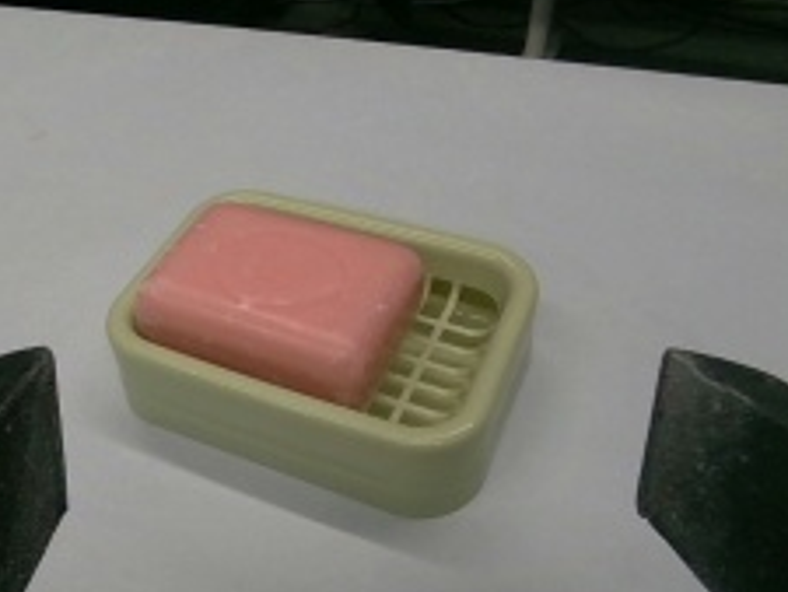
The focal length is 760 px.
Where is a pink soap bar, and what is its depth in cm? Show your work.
Pixel: (278, 296)
Edge pixels: (165, 256), (401, 335)
Span in pixels = √((401 - 165)² + (335 - 256)²) = 249 px
Real span ≈ 7.6 cm
Distance from the camera = focal length × real span / span in pixels = 760 × 7.6 / 249 = 23.2 cm
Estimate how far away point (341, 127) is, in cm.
35.4
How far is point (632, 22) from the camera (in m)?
1.64
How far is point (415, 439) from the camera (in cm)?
19.9
